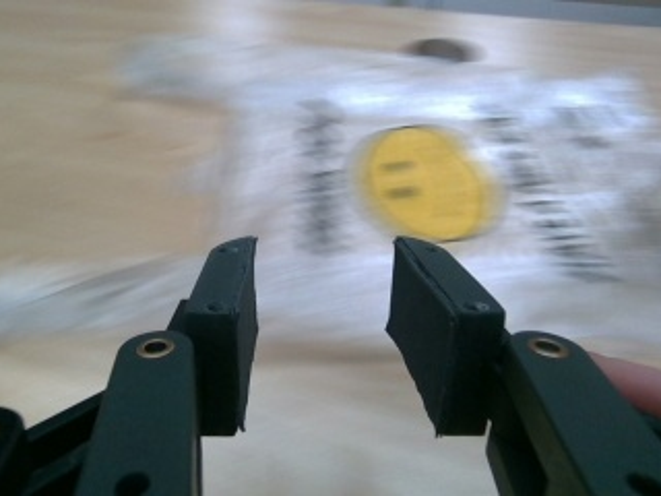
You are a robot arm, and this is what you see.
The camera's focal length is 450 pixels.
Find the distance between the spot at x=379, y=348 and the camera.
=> 17.0 cm
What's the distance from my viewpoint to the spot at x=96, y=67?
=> 32.1 cm
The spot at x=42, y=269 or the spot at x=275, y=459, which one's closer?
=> the spot at x=275, y=459
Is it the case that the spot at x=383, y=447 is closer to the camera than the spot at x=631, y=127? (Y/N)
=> Y
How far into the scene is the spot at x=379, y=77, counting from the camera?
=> 31.7 cm
